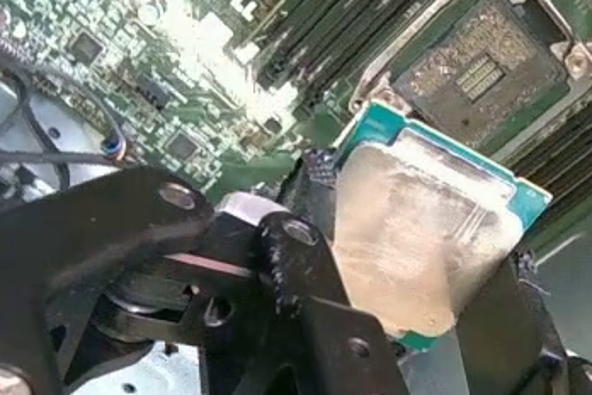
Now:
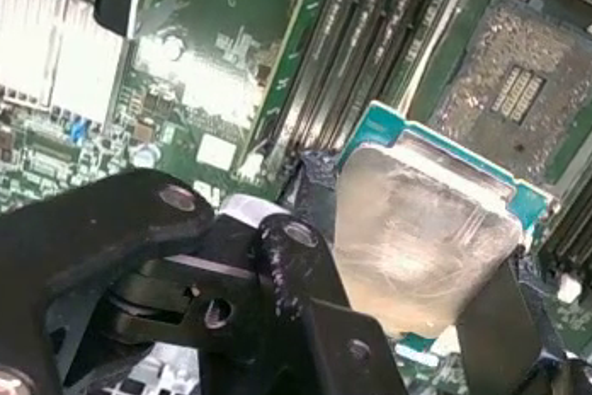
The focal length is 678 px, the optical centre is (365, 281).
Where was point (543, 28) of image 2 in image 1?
[518, 31]
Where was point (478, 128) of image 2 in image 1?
[440, 94]
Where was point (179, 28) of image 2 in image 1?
out of view
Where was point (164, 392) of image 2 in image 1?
hidden
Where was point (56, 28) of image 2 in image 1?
out of view
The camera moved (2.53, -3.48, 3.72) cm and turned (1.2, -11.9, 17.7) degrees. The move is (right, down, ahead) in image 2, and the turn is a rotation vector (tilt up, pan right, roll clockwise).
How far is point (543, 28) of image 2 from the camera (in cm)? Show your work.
Match in image 1: (518, 31)
Lens distortion: small
Corrected for the turn = (518, 31) rotated by (-1.2, 11.9, -17.7) degrees = (583, -26)
Parallax in y = -26 - 28 = -54 px
Pixels from centre = -26 - 281 = -307 px
Depth = (focal length * move down - pixels from centre * move ahead) / parallax = (678 * (-3.48) - (-307) * 3.72) / (-54) = (-2359.44 - (-1142.04)) / (-54) = -1217.4 / (-54) = 22.5 cm
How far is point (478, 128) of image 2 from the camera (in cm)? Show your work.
Match in image 1: (440, 94)
Lens distortion: small
Corrected for the turn = (440, 94) rotated by (-1.2, 11.9, -17.7) degrees = (523, 66)
Parallax in y = 66 - 128 = -62 px
Pixels from centre = 66 - 281 = -215 px
Depth = (focal length * move down - pixels from centre * move ahead) / parallax = (678 * (-3.48) - (-215) * 3.72) / (-62) = (-2359.44 - (-799.8)) / (-62) = -1559.64 / (-62) = 25.2 cm
